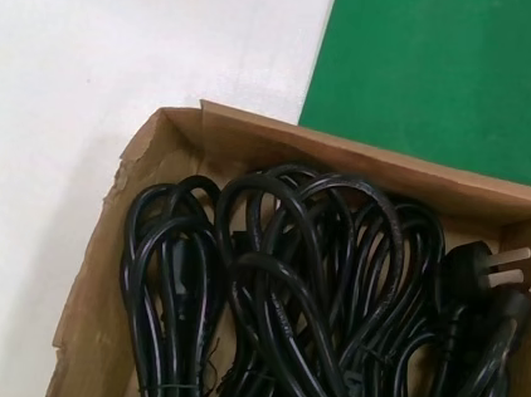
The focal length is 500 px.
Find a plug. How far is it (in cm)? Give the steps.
Pixel: (471, 266)
Edge pixels: (442, 272), (522, 272)
Span in the image = 522 − 442 = 80 px
Actual span ≈ 3.8 cm
Distance from the camera = focal length × actual span ÷ span in the image = 500 × 3.8 ÷ 80 = 23.8 cm
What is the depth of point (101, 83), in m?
0.28
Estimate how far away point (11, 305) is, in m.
0.25
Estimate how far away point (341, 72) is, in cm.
30.0
